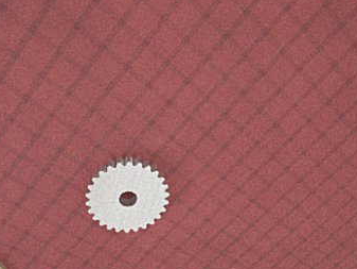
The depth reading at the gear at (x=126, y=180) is twenty centimetres.
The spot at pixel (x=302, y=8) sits nineteen centimetres from the camera.
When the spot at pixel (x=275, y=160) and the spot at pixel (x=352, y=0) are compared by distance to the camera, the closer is the spot at pixel (x=352, y=0).
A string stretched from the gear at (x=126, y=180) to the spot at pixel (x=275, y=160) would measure eleven centimetres.
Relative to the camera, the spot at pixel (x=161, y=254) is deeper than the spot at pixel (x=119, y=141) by four centimetres.
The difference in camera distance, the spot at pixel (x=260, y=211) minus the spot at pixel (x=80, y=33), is seven centimetres.
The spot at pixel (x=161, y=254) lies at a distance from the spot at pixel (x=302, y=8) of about twenty centimetres.
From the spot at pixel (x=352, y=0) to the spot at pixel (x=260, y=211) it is fifteen centimetres.
